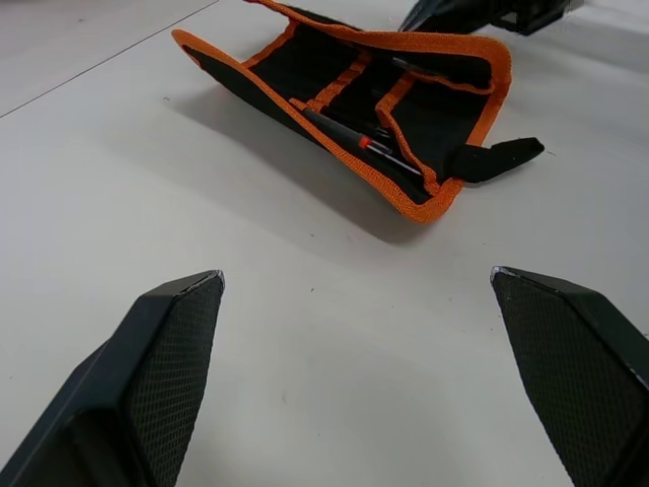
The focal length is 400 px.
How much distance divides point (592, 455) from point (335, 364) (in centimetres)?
9.4

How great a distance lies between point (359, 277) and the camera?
0.176 m

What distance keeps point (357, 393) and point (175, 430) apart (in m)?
0.084

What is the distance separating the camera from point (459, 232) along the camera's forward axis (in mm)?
193

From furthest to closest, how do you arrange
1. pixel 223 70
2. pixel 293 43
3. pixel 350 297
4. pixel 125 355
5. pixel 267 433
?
pixel 293 43, pixel 223 70, pixel 350 297, pixel 267 433, pixel 125 355

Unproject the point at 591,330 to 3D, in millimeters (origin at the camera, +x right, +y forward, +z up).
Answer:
(45, 66, -15)

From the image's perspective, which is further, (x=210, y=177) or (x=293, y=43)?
(x=293, y=43)

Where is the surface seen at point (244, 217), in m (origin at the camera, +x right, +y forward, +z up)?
(-0.039, 0.193, 0.012)

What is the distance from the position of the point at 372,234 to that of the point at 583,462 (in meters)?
0.132

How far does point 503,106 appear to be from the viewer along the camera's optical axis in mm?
253

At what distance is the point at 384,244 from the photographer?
0.188 meters

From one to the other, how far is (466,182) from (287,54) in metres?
0.149

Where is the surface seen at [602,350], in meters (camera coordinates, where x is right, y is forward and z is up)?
(0.044, 0.063, -0.017)

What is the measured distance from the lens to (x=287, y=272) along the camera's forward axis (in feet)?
0.578

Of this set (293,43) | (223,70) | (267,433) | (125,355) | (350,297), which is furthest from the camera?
(293,43)

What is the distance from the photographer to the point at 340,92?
0.244 m

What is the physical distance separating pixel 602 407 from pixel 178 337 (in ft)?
0.237

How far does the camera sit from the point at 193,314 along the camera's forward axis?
0.265 ft

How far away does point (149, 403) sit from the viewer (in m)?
0.061

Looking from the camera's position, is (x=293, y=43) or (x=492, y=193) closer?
(x=492, y=193)

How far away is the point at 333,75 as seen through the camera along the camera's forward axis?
254 mm

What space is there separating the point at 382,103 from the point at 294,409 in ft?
0.580

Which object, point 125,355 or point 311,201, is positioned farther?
point 311,201
